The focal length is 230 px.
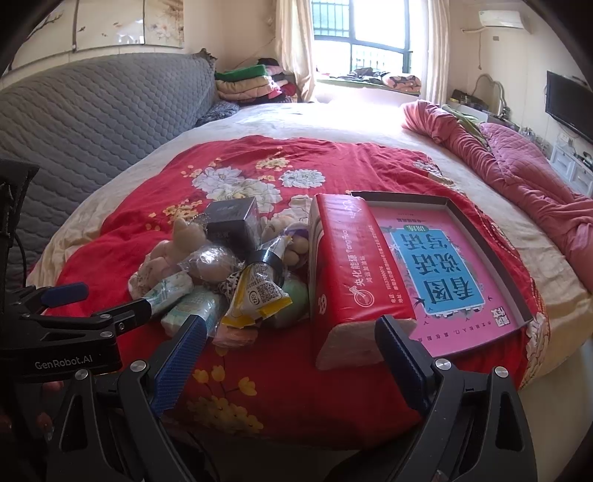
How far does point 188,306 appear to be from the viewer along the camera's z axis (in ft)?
0.740

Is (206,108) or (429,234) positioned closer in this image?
(429,234)

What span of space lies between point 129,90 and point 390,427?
1.301m

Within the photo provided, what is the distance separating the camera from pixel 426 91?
2.025 metres

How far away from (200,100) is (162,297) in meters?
1.565

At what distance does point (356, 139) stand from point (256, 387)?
0.849 m

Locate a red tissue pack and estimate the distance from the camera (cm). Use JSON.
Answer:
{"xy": [348, 260], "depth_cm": 19.2}

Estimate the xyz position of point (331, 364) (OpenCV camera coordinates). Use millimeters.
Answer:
(37, 103, 194)

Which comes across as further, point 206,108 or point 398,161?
point 206,108

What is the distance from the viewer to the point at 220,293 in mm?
252

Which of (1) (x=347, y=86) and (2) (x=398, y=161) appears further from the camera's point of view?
(1) (x=347, y=86)

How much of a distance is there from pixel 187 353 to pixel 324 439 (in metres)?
0.187

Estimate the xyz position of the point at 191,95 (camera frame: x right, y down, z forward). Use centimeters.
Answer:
(-65.6, -102.9, 111.8)

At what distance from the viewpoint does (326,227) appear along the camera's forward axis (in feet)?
0.738

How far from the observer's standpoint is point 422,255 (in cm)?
30.7

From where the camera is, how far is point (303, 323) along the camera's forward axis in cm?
24.2

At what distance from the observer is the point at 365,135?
2.651 feet

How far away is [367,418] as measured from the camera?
0.173 meters

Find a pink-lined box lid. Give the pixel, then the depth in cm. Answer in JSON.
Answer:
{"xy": [437, 267], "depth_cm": 28.7}
